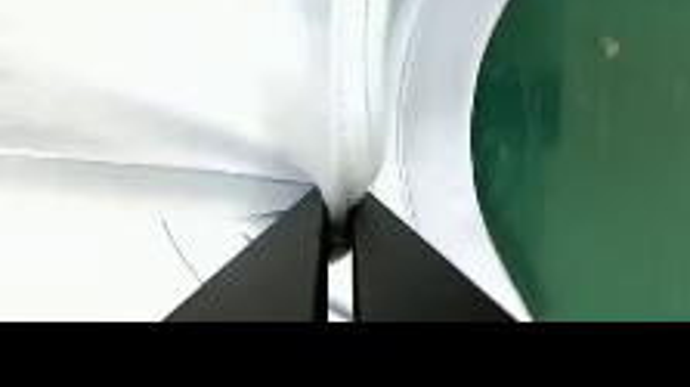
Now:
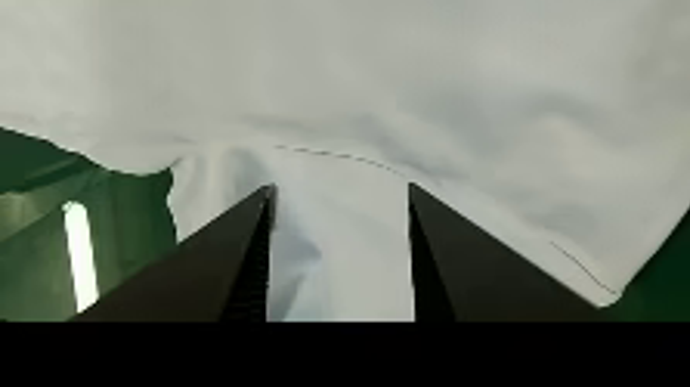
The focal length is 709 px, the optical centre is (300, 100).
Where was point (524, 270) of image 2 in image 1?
on the gripper
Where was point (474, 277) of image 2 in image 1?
on the gripper
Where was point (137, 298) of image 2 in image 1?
on the gripper
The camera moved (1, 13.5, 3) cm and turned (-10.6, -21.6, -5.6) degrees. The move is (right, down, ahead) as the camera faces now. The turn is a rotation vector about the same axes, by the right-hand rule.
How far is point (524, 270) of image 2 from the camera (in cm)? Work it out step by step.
Same point in image 1: it moves with the camera, so can't triangulate
Depth by eye ≈ 11.8 cm
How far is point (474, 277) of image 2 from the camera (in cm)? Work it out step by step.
Same point in image 1: it moves with the camera, so can't triangulate
Depth by eye ≈ 11.6 cm
